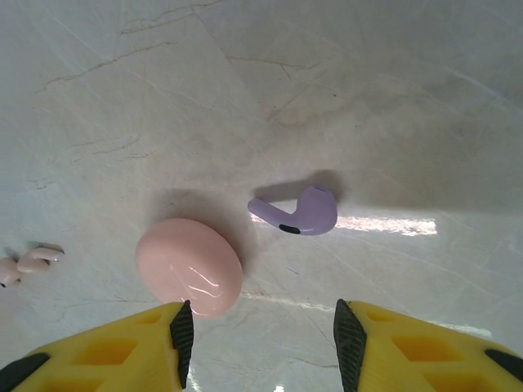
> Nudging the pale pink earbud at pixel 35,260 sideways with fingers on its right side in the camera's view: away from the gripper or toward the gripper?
away from the gripper
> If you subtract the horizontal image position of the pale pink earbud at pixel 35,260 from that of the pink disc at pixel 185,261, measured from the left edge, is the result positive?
yes
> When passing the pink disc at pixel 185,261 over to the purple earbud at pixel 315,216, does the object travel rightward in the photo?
yes
